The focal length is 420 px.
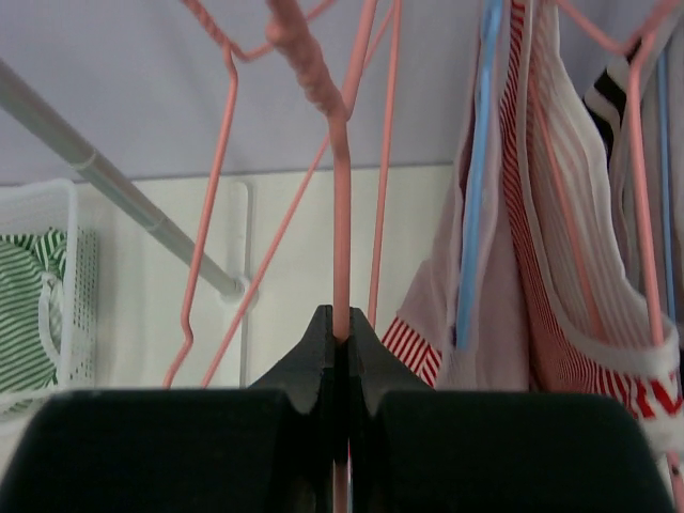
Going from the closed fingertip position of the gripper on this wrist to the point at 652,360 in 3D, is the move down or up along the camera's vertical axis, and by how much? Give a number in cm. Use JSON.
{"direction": "down", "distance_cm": 2.3}

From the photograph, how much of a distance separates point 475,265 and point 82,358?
565 mm

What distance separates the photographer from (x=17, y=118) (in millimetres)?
243

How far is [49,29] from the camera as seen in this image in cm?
44.3

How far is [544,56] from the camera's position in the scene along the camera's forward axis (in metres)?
0.267

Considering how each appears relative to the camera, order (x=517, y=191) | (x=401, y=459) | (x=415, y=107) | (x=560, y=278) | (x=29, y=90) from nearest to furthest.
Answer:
1. (x=401, y=459)
2. (x=29, y=90)
3. (x=560, y=278)
4. (x=517, y=191)
5. (x=415, y=107)

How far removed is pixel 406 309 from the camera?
0.568 m

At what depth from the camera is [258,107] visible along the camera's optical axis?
0.549 meters

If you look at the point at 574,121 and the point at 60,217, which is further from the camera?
the point at 60,217

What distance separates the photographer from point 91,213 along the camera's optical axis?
2.329ft

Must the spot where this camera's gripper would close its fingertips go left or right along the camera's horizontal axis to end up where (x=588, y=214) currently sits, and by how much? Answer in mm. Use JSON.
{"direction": "right", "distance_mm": 143}

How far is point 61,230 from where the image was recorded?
663 millimetres

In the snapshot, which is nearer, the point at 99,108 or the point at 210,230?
the point at 99,108

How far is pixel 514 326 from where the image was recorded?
1.406 ft

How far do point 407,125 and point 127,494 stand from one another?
1.939 ft

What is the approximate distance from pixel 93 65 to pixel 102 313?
0.353 metres

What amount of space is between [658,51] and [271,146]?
47.5cm

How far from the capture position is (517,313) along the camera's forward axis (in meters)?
0.430

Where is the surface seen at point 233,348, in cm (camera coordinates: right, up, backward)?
(-15.4, -12.0, -57.0)

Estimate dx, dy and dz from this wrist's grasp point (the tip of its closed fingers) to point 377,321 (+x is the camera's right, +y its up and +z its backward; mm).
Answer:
(45, -63, -429)

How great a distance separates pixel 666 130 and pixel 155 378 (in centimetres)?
62.6

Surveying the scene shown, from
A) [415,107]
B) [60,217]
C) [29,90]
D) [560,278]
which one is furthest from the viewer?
[60,217]

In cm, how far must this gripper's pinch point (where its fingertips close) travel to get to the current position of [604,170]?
19.1

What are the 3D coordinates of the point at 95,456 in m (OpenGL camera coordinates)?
(-0.018, -0.014, -0.030)

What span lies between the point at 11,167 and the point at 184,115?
1.208 ft

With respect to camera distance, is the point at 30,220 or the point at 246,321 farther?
the point at 30,220

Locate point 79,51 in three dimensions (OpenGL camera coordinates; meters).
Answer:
(-0.303, 0.238, -0.469)
